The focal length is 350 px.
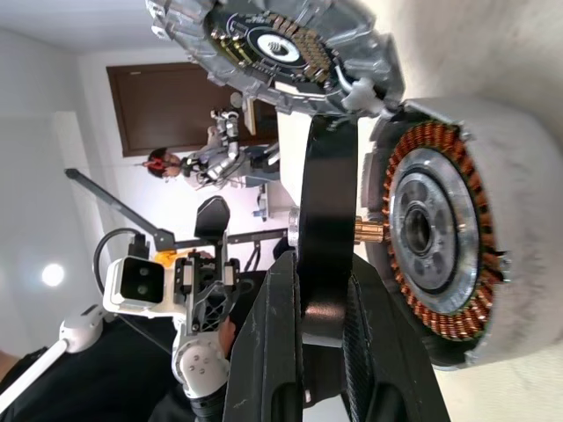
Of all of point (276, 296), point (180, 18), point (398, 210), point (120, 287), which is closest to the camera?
point (276, 296)

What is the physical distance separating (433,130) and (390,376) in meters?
0.10

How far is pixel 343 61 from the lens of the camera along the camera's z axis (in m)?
0.12

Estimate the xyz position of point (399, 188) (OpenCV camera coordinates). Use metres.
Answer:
(0.055, -0.010, 0.159)

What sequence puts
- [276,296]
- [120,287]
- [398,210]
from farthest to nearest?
[120,287] → [398,210] → [276,296]

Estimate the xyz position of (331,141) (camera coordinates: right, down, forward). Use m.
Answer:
(0.013, -0.017, 0.089)

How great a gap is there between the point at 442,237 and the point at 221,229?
0.21 m

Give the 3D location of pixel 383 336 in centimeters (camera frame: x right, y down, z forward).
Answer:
(2.0, 2.4, 6.8)

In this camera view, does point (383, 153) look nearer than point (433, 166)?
No

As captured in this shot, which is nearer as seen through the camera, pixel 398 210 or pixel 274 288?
pixel 274 288

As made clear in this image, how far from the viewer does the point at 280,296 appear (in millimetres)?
76

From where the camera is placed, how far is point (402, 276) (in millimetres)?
168

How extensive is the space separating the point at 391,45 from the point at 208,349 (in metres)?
0.34

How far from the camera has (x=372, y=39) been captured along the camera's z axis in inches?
3.86

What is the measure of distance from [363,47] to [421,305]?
0.11m

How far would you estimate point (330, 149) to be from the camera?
3.43 inches

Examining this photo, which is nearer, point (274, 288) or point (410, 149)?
point (274, 288)

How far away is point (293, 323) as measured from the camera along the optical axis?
0.07 meters

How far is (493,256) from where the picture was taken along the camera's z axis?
0.10m

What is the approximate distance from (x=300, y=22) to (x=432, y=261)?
0.10m

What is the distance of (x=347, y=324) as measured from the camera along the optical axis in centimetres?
7.8

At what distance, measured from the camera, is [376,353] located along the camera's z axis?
65 millimetres

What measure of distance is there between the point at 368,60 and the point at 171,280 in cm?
25.3
